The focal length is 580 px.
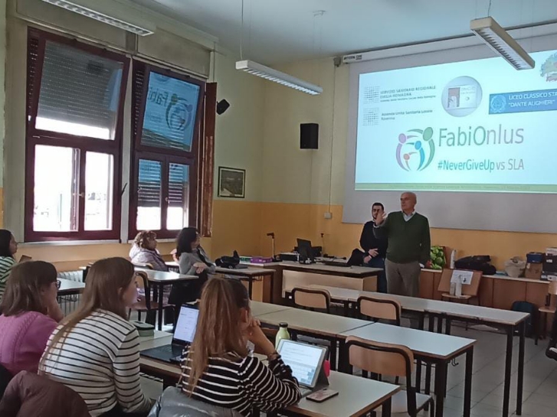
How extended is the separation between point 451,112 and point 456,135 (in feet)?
1.10

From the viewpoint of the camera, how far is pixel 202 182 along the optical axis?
8354 mm

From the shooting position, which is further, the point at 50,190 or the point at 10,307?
the point at 50,190

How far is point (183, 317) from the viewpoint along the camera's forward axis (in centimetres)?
303

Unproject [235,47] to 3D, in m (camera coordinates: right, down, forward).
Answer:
(-0.67, -2.48, 8.78)

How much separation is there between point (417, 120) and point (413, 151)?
0.43 m

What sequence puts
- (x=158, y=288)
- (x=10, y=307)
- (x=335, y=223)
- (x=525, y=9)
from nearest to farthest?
(x=10, y=307) < (x=158, y=288) < (x=525, y=9) < (x=335, y=223)

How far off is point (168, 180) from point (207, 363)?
595cm

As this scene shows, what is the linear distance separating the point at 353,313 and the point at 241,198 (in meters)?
4.49

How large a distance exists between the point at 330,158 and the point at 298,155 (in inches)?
22.6

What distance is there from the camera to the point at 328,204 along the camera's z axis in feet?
30.2

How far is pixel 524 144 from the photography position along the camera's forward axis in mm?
7572

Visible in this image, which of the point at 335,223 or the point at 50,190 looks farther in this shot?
the point at 335,223

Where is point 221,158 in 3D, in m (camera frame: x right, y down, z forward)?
(-0.89, -0.77, 8.85)

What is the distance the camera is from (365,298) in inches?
179

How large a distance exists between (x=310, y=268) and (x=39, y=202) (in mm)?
3304

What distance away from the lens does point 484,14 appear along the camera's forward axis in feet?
23.7

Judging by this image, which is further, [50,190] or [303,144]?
[303,144]

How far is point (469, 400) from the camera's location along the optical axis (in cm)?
372

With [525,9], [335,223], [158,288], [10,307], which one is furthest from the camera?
[335,223]

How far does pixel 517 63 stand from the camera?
6.56 metres

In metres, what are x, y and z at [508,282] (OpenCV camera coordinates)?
(2.78, 0.91, 7.31)

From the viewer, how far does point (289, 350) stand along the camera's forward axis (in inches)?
103
